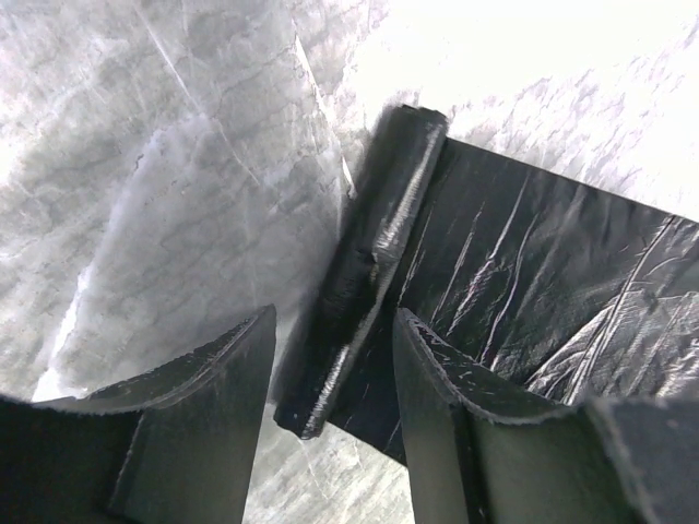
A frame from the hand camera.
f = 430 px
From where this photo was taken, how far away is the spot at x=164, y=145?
11.4cm
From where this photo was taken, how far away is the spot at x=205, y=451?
8.1cm
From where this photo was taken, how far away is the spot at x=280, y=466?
18.6cm
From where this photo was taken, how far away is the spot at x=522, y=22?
16.8cm
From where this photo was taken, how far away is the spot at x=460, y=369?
9.0cm
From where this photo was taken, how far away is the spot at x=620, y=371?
13.4cm
